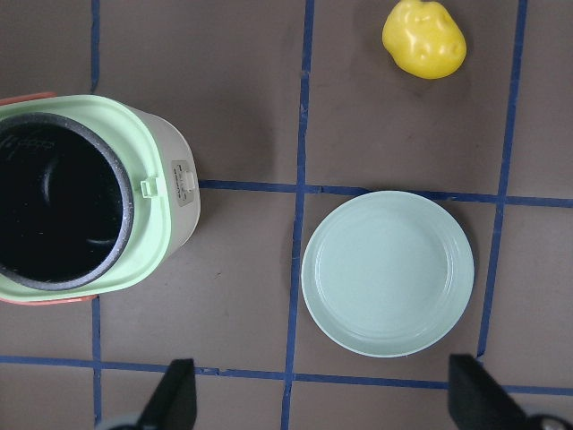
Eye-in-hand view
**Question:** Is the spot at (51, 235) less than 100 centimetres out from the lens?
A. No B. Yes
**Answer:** B

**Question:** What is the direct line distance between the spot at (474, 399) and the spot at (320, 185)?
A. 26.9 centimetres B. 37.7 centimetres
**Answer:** B

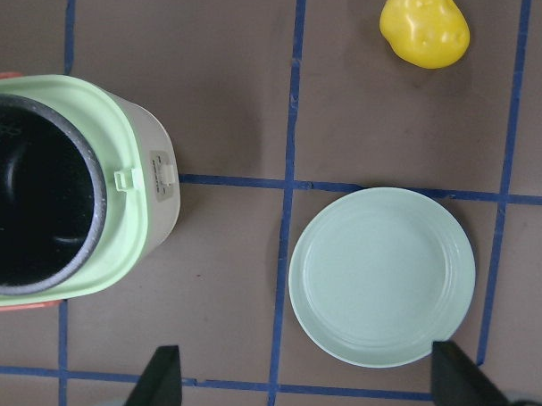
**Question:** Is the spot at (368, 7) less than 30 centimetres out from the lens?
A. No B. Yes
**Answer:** A

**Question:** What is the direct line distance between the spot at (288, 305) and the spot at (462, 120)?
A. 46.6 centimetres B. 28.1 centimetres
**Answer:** B

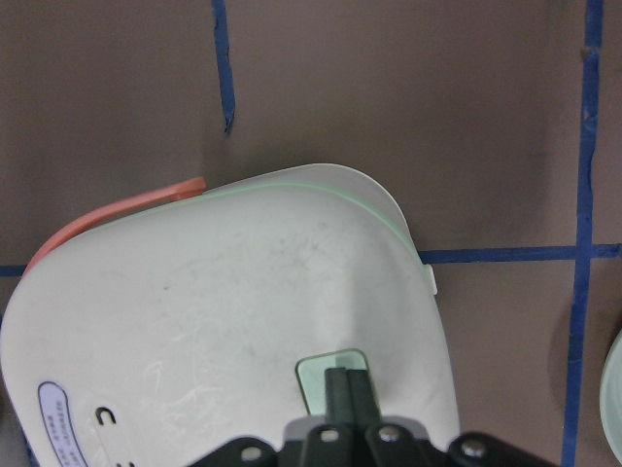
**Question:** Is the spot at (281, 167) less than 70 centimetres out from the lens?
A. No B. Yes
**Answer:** B

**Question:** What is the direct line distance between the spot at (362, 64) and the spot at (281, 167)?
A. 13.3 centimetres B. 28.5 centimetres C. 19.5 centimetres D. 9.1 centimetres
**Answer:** D

